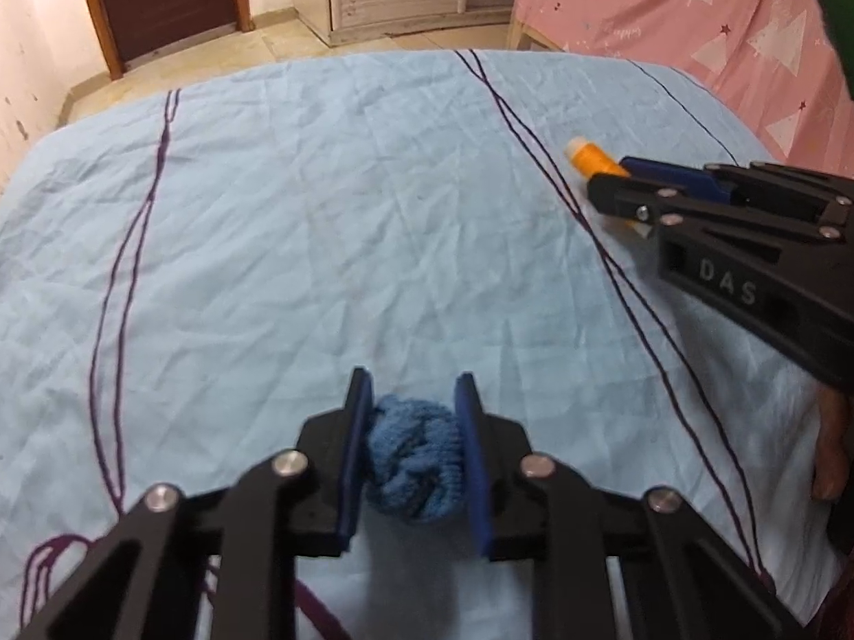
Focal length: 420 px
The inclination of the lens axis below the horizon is 60 degrees.
